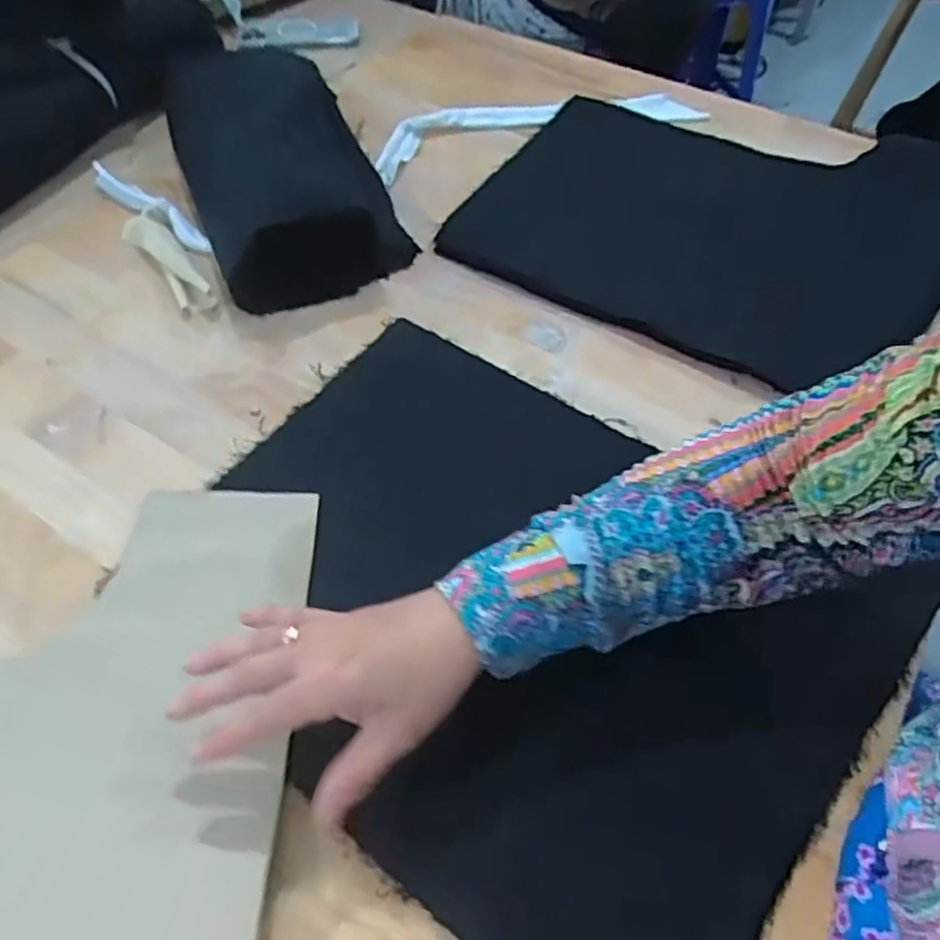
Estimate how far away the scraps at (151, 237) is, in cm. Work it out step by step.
Edge pixels: (95, 161), (211, 311)
Actual span: about 18.0 cm
Span in the image = sqrt((211 - 95)^2 + (311 - 161)^2) = 190 px
Focal length: about 730 px
Distance = focal length * actual span / span in the image = 730 * 18.0 / 190 = 69.2 cm
